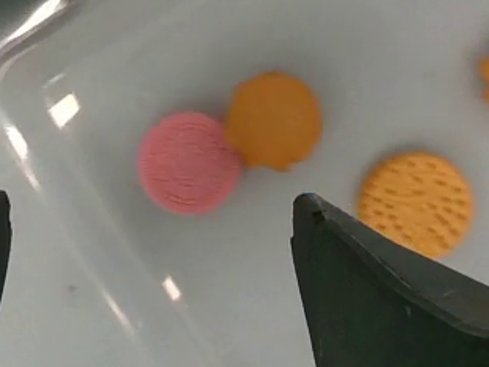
**If your gaze crosses the photo side to side and lands on the pink cookie at (187, 163) later than the orange cookie at (417, 201), which edge is it heading toward, right or left?**
left

**Suppose the frame were flipped horizontally; would the orange cookie at (417, 201) then be rightward of the pink cookie at (187, 163)?**
no

